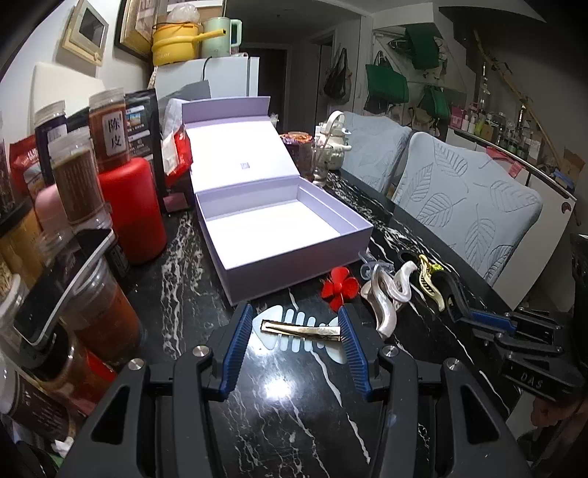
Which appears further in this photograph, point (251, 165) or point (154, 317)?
point (251, 165)

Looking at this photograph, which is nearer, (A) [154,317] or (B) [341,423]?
(B) [341,423]

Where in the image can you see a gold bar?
(300, 330)

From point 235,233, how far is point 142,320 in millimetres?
211

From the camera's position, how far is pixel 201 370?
0.07 m

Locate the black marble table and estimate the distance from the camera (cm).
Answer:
[294,400], 17.6 cm

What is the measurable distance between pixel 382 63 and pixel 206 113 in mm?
1987

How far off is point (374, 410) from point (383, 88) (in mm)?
2168

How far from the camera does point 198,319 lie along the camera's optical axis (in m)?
0.24

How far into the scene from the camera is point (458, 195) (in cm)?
48.0

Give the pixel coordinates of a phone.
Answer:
(55, 290)

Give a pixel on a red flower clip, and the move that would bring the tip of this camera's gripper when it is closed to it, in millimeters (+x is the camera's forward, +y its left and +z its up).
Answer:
(339,289), offset (132, -57, -13)

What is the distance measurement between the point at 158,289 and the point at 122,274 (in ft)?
0.19

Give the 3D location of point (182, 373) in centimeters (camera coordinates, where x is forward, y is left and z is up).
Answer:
(6.2, 3.8, -4.3)

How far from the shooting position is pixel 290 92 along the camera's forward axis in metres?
3.17

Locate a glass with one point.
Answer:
(319,165)

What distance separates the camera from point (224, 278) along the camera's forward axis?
250 mm

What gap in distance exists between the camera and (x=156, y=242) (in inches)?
12.25

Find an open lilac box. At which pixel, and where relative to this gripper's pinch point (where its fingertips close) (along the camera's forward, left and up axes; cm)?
(279, 228), offset (26.8, 2.4, 7.1)

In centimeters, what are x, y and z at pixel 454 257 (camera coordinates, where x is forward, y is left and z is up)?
(36.7, -32.2, -1.7)

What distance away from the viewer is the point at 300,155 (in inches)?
20.84

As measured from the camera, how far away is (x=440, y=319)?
251mm

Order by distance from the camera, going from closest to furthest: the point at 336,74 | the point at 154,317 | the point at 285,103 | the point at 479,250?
the point at 154,317 → the point at 479,250 → the point at 336,74 → the point at 285,103
